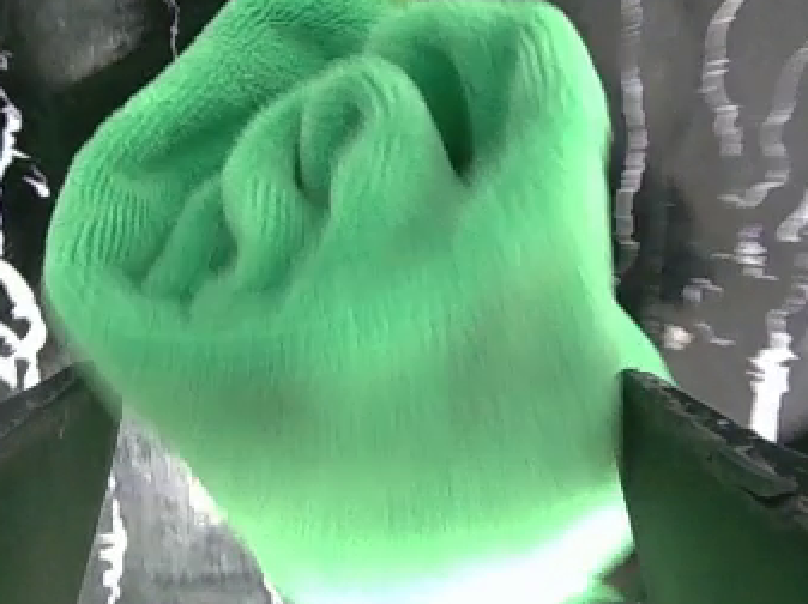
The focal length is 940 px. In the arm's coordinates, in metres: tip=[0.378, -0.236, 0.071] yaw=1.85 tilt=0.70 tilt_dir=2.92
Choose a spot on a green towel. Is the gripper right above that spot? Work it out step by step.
Green towel: pixel (444, 518)
Where the gripper would land: (363, 396)
Offset right in the picture: about 0.005 m
Offset up in the picture: about -0.012 m
Picture right, in the arm's axes = (cos(yaw), sin(yaw)) = (cos(1.85), sin(1.85)) = (-0.276, 0.961)
Picture up, in the arm's axes = (-sin(yaw), cos(yaw)) = (-0.961, -0.276)
Move = offset right * picture right + offset up * picture up = 0.005 * (-0.276, 0.961) + (-0.012) * (-0.961, -0.276) = (0.010, 0.008) m
Goal = tip + move = (0.378, -0.236) + (0.010, 0.008) = (0.388, -0.228) m
Distance to move = sqrt(0.010^2 + 0.008^2) = 0.013 m
Lined up (within 0.02 m)? 0.013 < 0.02, so yes
